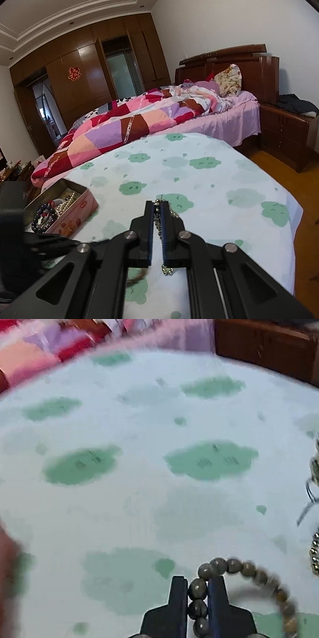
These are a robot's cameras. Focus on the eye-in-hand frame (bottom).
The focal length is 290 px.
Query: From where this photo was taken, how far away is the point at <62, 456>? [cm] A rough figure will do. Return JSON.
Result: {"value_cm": 25}
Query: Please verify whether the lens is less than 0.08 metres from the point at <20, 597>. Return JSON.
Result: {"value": false}
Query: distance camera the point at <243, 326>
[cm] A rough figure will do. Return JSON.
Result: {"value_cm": 123}
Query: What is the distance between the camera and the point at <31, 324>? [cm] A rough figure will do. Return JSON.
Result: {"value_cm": 99}
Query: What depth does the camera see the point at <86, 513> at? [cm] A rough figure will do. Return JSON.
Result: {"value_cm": 20}
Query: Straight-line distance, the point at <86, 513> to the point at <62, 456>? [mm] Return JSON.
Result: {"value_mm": 77}
